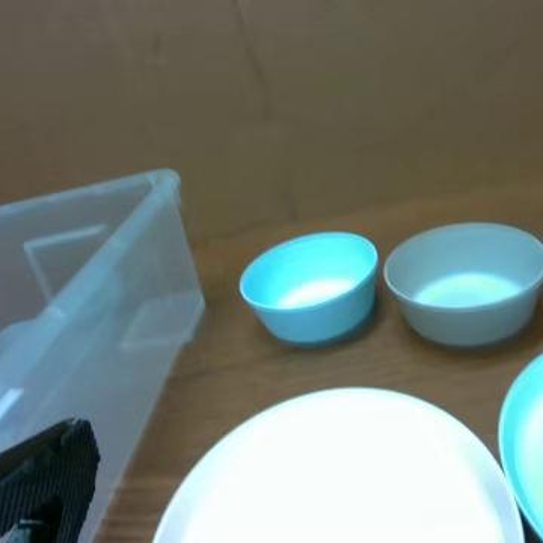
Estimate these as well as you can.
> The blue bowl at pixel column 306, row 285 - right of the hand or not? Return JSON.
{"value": false}
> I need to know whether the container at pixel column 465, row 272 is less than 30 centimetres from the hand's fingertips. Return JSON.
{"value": false}
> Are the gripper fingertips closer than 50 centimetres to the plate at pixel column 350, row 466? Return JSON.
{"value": true}
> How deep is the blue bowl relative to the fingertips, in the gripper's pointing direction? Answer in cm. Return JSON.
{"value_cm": 34.8}
